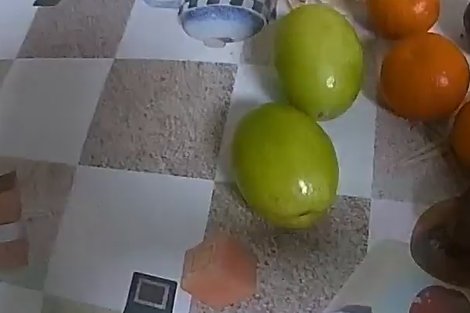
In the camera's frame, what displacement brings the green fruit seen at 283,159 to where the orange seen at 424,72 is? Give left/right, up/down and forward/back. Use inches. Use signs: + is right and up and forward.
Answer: [+2.3, +1.5, +0.6]
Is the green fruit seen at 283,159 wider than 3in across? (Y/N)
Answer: N.
